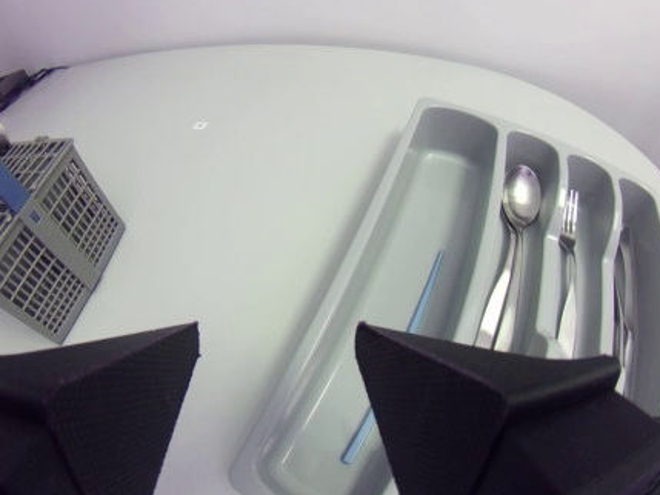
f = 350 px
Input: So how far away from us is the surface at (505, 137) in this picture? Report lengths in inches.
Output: 11.1 in
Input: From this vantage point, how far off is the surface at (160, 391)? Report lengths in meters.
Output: 0.077 m
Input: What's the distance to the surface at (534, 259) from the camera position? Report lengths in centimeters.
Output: 26.2 cm
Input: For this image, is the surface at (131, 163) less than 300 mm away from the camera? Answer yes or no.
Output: no
